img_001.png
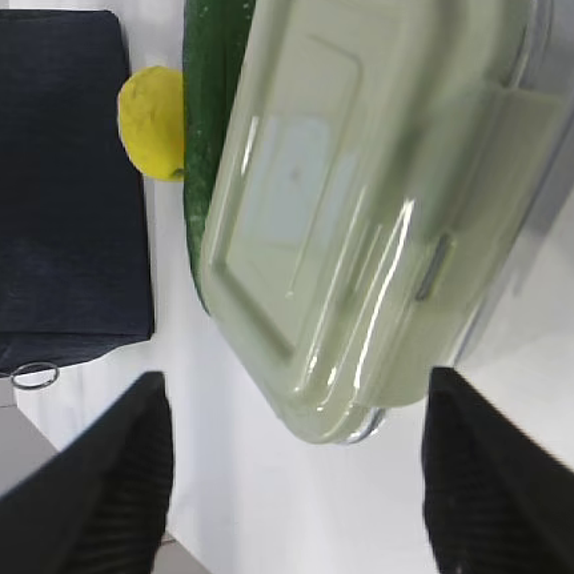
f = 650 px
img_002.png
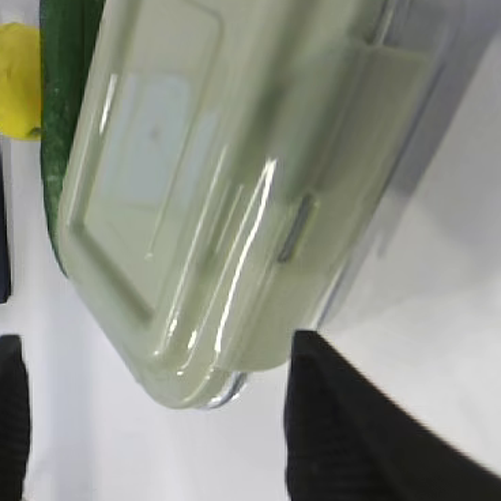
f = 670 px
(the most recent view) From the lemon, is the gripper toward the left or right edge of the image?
right
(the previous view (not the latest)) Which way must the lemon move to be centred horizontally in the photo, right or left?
right
